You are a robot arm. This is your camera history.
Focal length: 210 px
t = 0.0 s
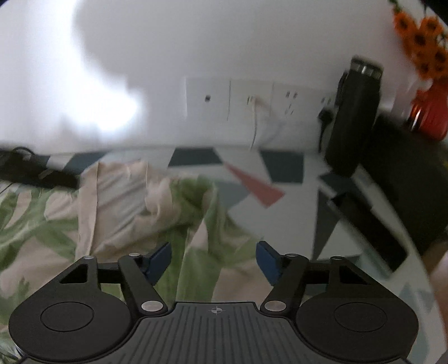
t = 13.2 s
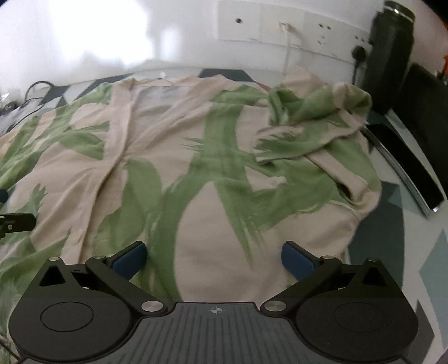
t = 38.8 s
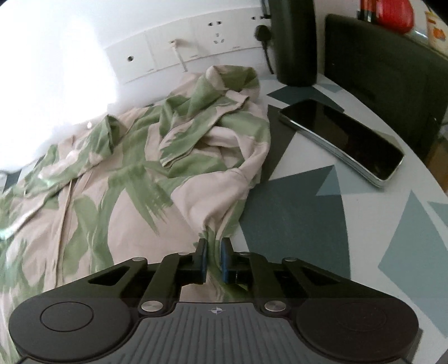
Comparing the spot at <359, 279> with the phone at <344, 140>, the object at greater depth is the phone at <344, 140>.
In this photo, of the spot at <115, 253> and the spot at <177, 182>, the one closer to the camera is the spot at <115, 253>.
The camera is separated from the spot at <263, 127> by 0.213 meters.
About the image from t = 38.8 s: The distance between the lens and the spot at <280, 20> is 0.256 meters.
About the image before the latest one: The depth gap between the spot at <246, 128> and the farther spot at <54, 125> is 0.054 meters.
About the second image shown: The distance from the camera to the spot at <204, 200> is 0.168 meters.
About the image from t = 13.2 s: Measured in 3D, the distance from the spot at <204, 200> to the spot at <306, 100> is 0.182 meters.
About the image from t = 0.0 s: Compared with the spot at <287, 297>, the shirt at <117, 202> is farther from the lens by 0.259 meters.
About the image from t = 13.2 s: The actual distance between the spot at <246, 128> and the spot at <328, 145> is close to 0.096 meters.
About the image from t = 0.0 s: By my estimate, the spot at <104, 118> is 0.415 meters from the camera.
